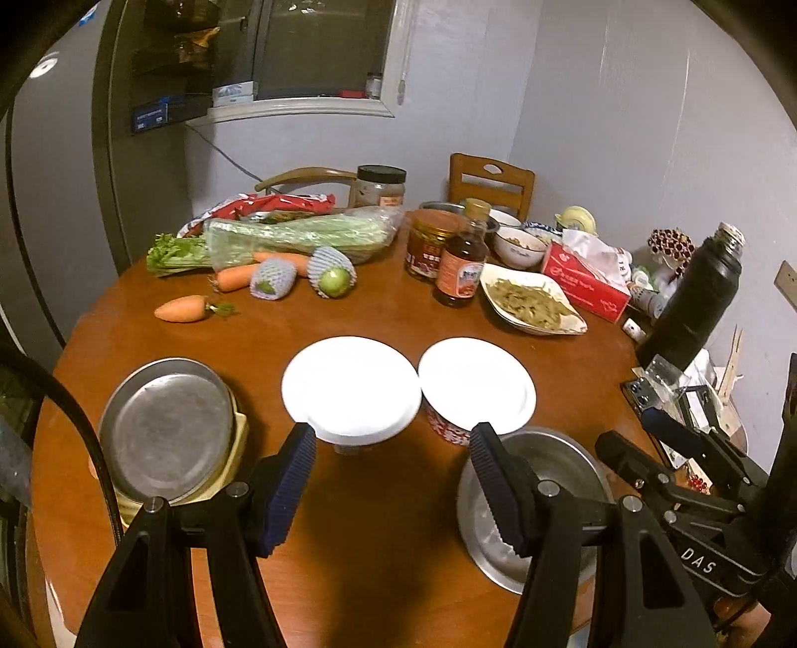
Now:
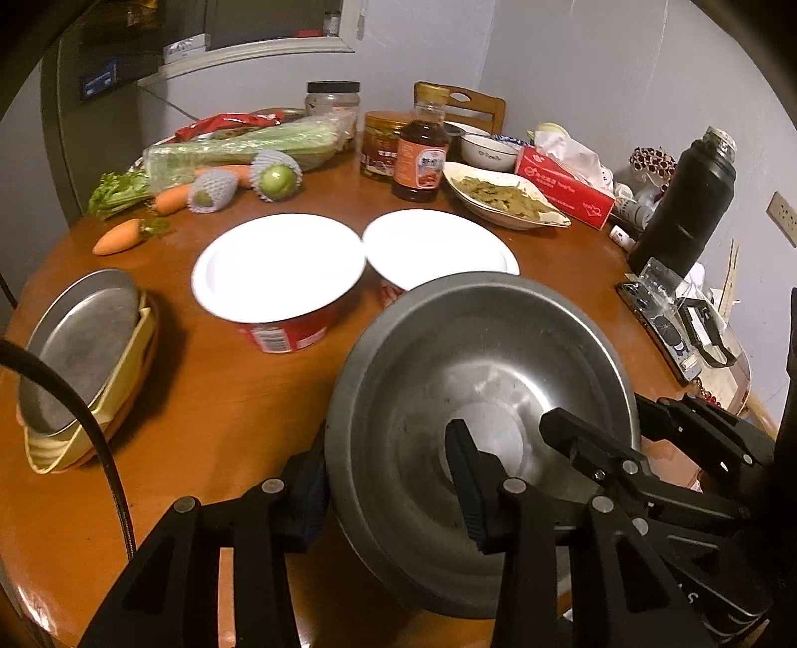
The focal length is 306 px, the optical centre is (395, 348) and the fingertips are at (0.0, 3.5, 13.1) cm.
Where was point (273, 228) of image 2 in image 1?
[343, 350]
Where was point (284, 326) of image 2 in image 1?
[361, 446]
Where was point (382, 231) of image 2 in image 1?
[433, 362]
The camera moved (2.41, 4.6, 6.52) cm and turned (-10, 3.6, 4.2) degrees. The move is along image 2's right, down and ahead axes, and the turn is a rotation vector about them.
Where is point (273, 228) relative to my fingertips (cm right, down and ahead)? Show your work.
Same point in image 1: (343, 350)
Lens distortion: too large to triangulate
Depth by eye ≈ 19.5 cm
Right of the camera ≈ -8.7 cm
Down from the camera ≈ -8.6 cm
From the fingertips = (right, down, depth) − fingertips = (-8.7, -8.6, 19.5) − (0.0, 3.5, 13.1) = (-8.7, -12.1, 6.4) cm
Between the fingers? no
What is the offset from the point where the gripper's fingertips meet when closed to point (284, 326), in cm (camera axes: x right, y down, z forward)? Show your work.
Same point in image 1: (361, 446)
Lens distortion: too large to triangulate
Depth by eye ≈ 16.2 cm
Right of the camera ≈ -6.2 cm
Down from the camera ≈ -1.2 cm
From the fingertips = (right, down, depth) − fingertips = (-6.2, -1.2, 16.2) − (0.0, 3.5, 13.1) = (-6.2, -4.7, 3.1) cm
Between the fingers? no
